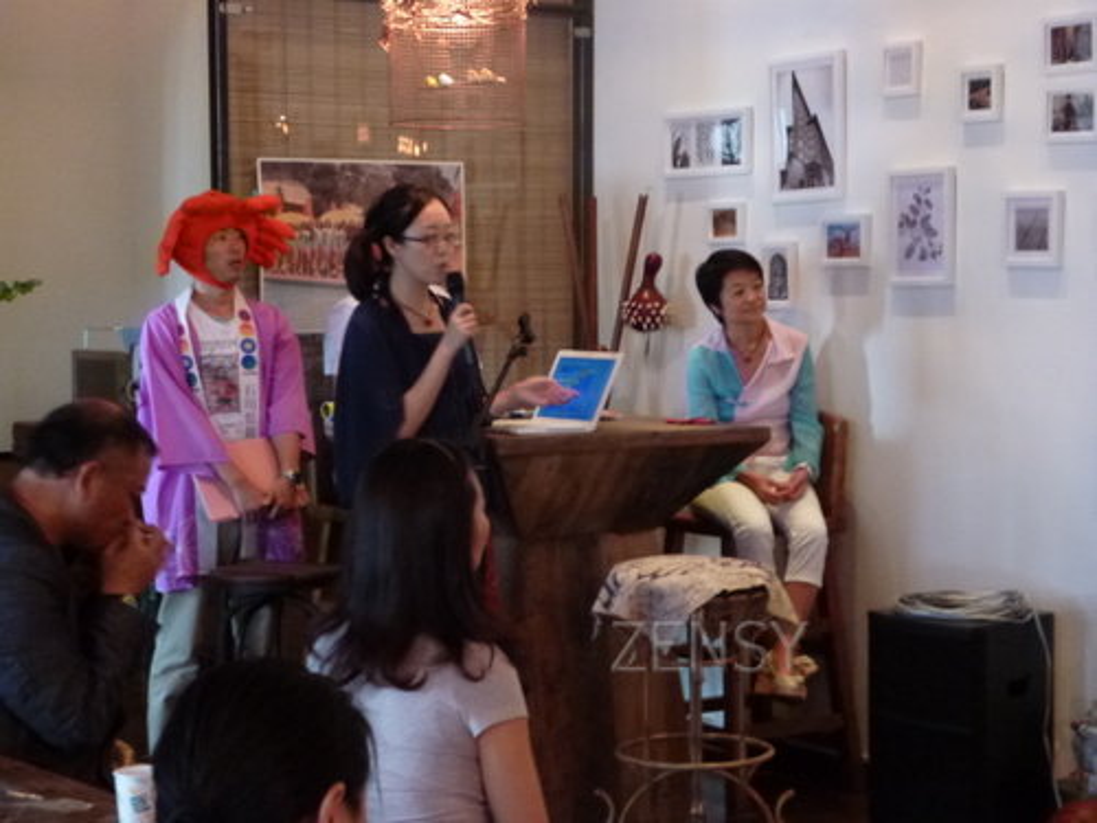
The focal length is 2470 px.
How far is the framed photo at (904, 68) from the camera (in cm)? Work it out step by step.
Endpoints: (903, 41), (903, 96)
Actual span ≈ 15.7 cm
Span in pixels = 96 - 41 = 55 px
Distance from the camera = focal length × actual span / span in pixels = 2470 × 15.7 / 55 = 705.1 cm
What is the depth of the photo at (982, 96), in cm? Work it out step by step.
Endpoints: (983, 65), (983, 120)
Actual span ≈ 15.3 cm
Span in pixels = 120 - 65 = 55 px
Distance from the camera = focal length × actual span / span in pixels = 2470 × 15.3 / 55 = 687.1 cm
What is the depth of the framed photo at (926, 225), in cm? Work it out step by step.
Endpoints: (922, 168), (922, 285)
Actual span ≈ 33.2 cm
Span in pixels = 285 - 168 = 117 px
Distance from the camera = focal length × actual span / span in pixels = 2470 × 33.2 / 117 = 700.9 cm
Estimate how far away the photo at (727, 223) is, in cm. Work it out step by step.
Endpoints: (727, 201), (727, 246)
Actual span ≈ 13.7 cm
Span in pixels = 246 - 201 = 45 px
Distance from the camera = focal length × actual span / span in pixels = 2470 × 13.7 / 45 = 752.0 cm
